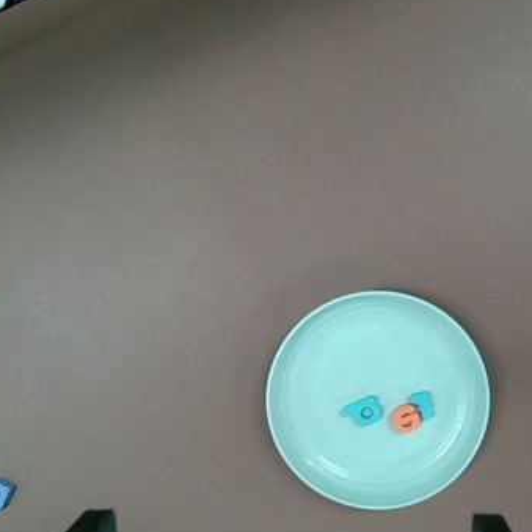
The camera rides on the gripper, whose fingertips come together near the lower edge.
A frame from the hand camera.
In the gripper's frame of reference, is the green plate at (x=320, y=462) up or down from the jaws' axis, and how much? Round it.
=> down by 13 cm
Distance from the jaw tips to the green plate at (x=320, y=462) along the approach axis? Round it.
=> 39 cm
